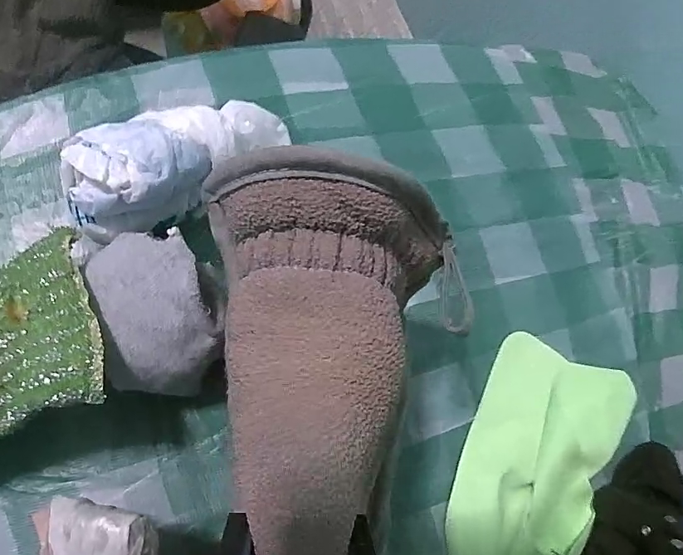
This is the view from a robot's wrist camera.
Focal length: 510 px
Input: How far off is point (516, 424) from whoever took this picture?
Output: 22.6 cm
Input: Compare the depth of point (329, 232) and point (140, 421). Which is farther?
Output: point (140, 421)
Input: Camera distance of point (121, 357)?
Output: 15.8 cm
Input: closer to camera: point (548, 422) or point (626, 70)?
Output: point (548, 422)
